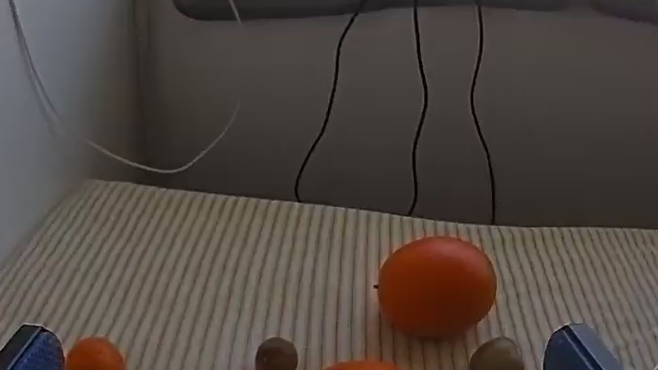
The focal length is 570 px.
gripper opening for the smoother orange at pixel x=438, y=285:
7.4 centimeters
the smoother orange at pixel x=438, y=285 depth value:
32.7 centimeters
